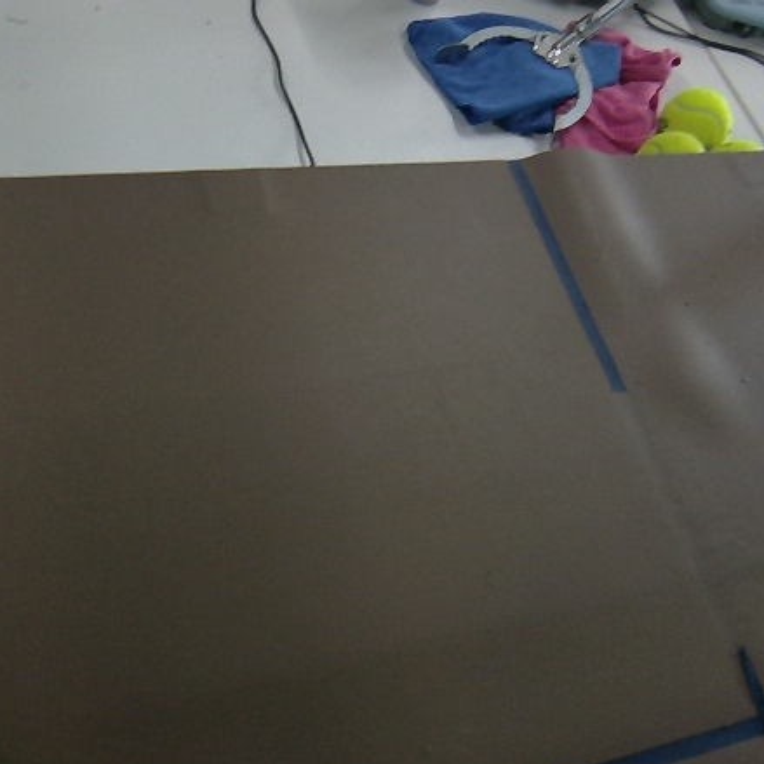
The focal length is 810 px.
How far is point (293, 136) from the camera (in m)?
0.697
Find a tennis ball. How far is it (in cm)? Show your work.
Pixel: (696, 112)
Edges: (669, 101), (732, 128)
Apparent span = √((732 − 669)² + (128 − 101)²) = 69 px
Physical span ≈ 6.3 cm
Distance from the camera = focal length × physical span ÷ apparent span = 810 × 6.3 ÷ 69 = 74.0 cm
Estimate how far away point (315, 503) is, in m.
0.429
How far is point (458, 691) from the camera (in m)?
0.403
